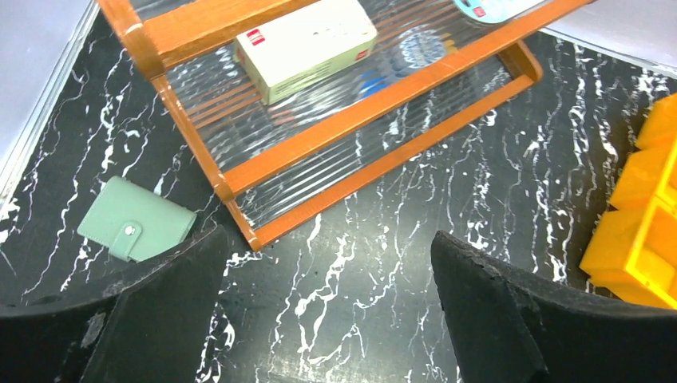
Report the depth value at the pale box near (306, 45). Round it. -> 28 centimetres or so.
Report the depth value at the card holder near (136, 219). Round it. -> 39 centimetres or so.
Report the depth value at the point at (230, 343). Round it. -> 40 centimetres or so.
Report the depth value at the point at (236, 233). Round it. -> 42 centimetres or so.
Report the depth value at the point at (645, 219). Round it. -> 44 centimetres or so.
Report the depth value at the point at (295, 158). Round it. -> 28 centimetres or so.
